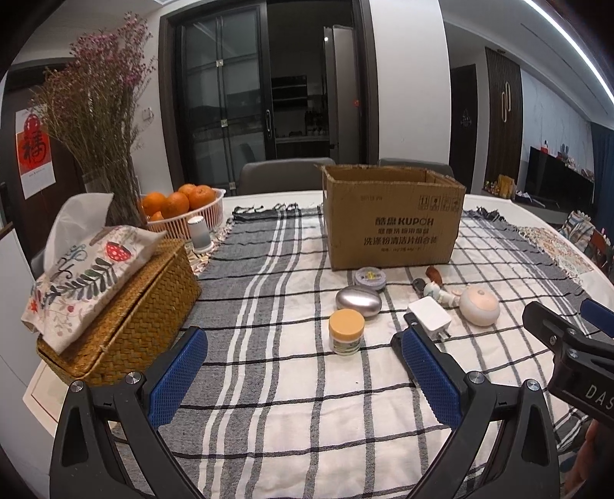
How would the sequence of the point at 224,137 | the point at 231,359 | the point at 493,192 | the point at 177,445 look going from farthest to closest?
the point at 493,192, the point at 224,137, the point at 231,359, the point at 177,445

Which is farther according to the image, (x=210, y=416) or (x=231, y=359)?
(x=231, y=359)

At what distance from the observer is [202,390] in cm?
21.6

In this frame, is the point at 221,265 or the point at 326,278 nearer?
the point at 326,278

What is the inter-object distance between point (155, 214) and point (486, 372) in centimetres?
73.7

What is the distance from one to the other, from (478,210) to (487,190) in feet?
7.743

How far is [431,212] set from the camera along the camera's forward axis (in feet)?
1.076

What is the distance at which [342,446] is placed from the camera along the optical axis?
16.3 cm

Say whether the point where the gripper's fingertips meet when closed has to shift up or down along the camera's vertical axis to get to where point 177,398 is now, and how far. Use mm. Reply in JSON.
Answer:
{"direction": "down", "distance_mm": 20}

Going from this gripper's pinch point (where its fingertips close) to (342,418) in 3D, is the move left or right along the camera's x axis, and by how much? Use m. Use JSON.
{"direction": "right", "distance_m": 0.037}

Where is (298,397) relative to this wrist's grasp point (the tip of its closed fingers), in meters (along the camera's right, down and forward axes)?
(-0.005, 0.105, 0.081)

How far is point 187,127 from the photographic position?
57.16 inches

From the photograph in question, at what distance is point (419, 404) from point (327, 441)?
100 mm

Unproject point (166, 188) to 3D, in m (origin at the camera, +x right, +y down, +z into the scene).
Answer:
(-1.102, -0.578, 1.597)

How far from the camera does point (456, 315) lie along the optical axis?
28.4cm

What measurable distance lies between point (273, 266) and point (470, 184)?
3332mm

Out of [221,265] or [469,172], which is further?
[469,172]

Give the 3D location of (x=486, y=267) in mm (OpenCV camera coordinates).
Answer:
(367, 13, 371)

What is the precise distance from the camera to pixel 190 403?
0.200m

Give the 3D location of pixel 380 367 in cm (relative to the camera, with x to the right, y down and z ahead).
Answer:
(8.4, 11.9, 23.5)

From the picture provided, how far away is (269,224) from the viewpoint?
577 millimetres

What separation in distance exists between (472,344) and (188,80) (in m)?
2.092

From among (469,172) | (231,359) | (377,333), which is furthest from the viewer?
(469,172)

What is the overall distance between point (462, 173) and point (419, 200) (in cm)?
339.1

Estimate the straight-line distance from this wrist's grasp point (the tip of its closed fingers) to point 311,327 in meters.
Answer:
0.173

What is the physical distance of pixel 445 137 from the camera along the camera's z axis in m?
1.359

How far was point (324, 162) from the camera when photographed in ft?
2.649
